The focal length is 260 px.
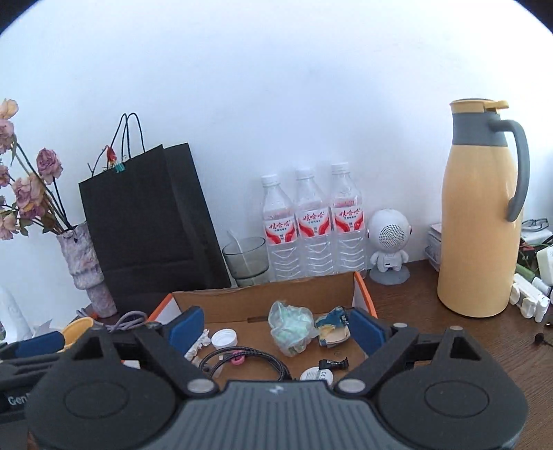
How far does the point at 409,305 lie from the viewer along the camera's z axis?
0.386 metres

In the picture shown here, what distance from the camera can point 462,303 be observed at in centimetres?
31.3

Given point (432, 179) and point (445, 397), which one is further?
point (432, 179)

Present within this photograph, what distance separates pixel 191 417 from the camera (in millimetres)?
44

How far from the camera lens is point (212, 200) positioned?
0.512m

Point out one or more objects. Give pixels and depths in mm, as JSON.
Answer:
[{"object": "box", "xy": [263, 298], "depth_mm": 424}]

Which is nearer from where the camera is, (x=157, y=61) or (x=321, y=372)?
(x=321, y=372)

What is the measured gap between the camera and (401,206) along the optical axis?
47.7 centimetres

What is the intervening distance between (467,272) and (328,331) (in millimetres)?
224

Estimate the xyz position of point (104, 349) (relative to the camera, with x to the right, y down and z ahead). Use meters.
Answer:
(-0.055, 0.032, 0.064)

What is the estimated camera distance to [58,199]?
40.1cm

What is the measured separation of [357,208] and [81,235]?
1.946 feet

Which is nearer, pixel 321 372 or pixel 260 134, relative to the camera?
pixel 321 372

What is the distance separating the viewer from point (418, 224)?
0.486 metres

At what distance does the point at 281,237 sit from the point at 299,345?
0.209m

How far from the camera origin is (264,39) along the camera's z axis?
14.74 inches

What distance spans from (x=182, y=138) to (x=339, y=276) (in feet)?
1.316

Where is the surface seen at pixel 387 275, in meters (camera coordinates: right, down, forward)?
(0.216, 0.050, 0.469)
